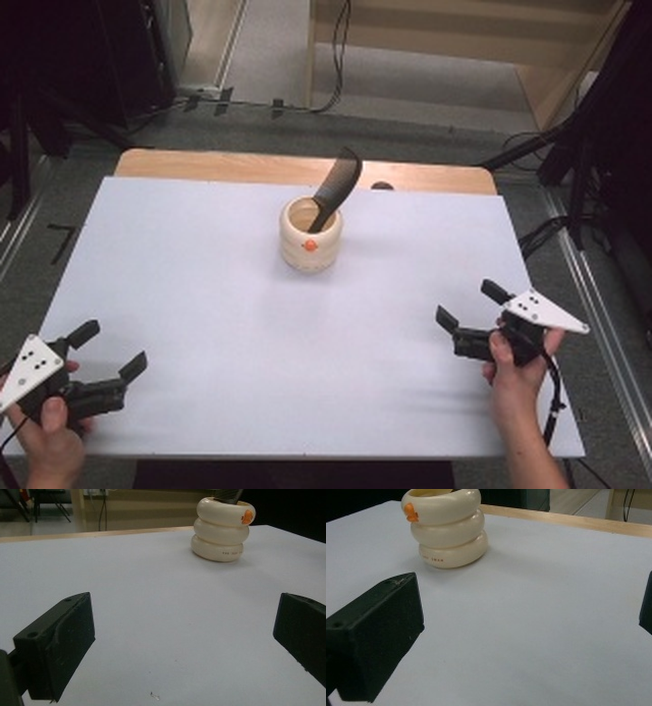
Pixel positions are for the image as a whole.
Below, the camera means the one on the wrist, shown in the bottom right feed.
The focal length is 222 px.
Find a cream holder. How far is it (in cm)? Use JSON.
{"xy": [448, 523], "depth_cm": 27.5}
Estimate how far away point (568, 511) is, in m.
2.336
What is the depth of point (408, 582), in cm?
8.1
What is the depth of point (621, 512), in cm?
141.5
